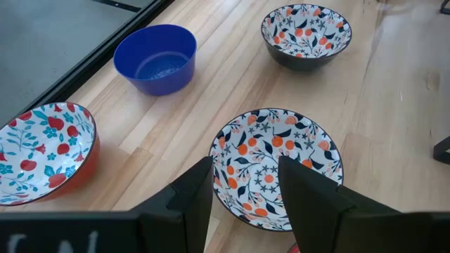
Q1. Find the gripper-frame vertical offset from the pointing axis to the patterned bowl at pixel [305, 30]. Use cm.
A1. You'd move 7.9 centimetres up.

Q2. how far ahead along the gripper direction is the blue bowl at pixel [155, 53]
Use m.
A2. That'd be 0.296 metres.

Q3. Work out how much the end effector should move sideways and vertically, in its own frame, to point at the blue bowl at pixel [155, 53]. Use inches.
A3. You'd move 5.1 inches left and 1.8 inches up.

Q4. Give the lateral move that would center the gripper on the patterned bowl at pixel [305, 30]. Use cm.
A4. 11.2 centimetres right or so.

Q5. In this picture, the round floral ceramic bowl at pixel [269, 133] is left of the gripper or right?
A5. Right.

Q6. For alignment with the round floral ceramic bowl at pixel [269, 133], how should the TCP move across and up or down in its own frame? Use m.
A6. Go 0.037 metres right and 0.036 metres down.

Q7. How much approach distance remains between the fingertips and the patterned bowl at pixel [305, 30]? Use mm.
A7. 290 millimetres from the fingertips.

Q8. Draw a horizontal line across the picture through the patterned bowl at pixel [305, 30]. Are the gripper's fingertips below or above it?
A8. In the picture, the gripper's fingertips are below the patterned bowl at pixel [305, 30].

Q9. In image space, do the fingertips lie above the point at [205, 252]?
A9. Yes.

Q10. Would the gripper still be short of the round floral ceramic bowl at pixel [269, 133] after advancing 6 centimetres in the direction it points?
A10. Yes

